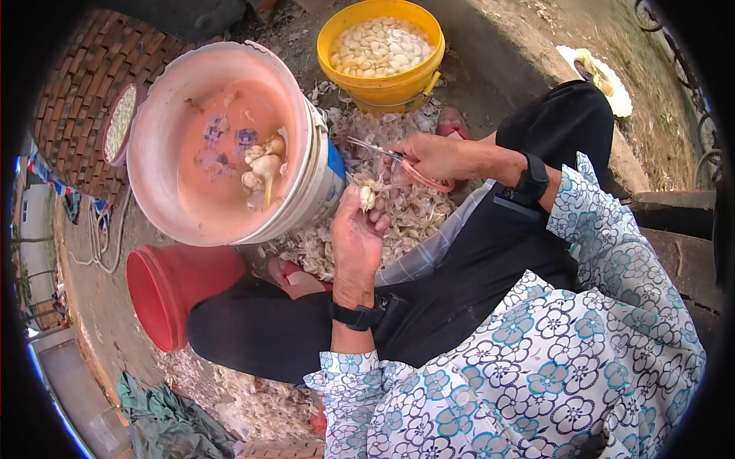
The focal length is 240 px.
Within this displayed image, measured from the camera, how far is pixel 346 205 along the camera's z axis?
287mm

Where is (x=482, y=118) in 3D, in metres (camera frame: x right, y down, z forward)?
(0.324, -0.340, 0.576)

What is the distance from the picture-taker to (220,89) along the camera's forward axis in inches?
12.06

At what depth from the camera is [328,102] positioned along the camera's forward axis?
25.52 inches

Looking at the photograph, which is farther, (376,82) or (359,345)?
(376,82)

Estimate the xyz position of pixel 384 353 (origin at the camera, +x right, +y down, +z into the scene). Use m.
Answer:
(0.017, 0.167, 0.301)

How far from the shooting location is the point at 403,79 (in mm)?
367

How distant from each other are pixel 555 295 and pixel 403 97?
46.8 centimetres

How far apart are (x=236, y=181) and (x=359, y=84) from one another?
0.30 meters

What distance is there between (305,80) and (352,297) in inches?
28.39

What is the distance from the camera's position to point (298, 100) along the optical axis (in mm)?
277

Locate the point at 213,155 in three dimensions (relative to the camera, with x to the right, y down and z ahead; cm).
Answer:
(-29.9, -14.8, 35.3)

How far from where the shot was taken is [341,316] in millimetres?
282

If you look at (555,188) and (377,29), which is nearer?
(555,188)

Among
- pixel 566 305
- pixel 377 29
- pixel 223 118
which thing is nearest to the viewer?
pixel 566 305

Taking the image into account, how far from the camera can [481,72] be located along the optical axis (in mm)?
530

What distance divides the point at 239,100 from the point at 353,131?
1.064 feet

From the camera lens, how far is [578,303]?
14.9cm

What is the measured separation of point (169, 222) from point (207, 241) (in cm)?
8.7

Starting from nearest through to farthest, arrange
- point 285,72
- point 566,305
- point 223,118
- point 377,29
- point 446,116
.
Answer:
point 566,305, point 285,72, point 223,118, point 377,29, point 446,116

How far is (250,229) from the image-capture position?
12.20 inches

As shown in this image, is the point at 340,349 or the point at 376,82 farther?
the point at 376,82

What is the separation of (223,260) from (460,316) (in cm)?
71.4
